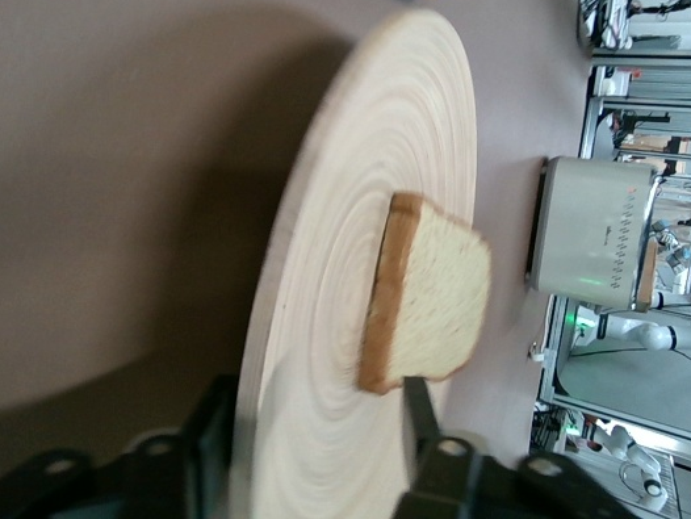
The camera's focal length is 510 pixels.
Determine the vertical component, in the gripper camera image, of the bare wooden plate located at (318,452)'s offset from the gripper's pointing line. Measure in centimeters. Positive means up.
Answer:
-4.4
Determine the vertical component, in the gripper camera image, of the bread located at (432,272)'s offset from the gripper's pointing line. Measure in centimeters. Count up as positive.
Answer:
1.6
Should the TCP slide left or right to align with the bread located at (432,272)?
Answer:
right
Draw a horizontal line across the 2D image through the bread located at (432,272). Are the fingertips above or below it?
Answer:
below
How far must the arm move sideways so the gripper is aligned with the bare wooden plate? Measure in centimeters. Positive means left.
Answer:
0.4
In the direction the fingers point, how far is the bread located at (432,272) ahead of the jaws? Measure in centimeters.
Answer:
12.4
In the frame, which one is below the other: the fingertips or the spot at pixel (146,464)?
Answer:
the spot at pixel (146,464)
